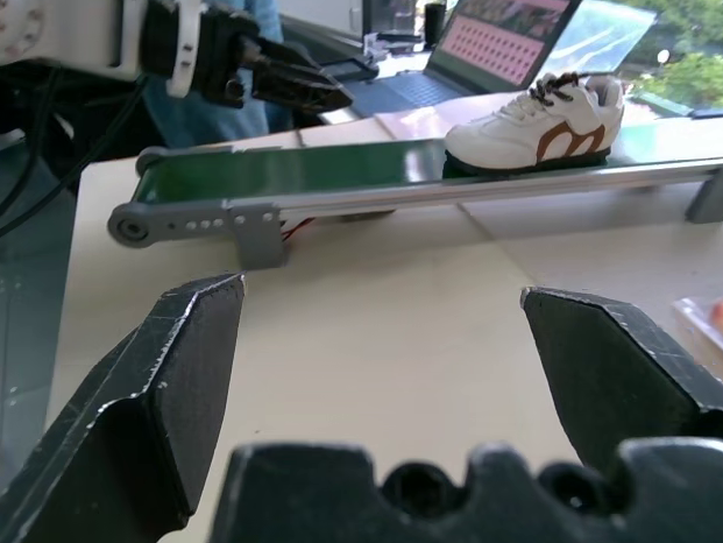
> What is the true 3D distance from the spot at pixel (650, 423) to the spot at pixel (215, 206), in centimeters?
It comes to 32.1 cm.
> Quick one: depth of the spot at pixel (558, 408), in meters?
Depth: 0.090 m.
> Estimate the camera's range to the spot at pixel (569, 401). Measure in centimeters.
Depth: 8.5 cm.
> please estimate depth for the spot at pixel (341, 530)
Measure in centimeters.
4.1 cm or so.
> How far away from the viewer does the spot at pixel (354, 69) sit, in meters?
The depth is 0.945 m.
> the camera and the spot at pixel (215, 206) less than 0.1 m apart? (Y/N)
N
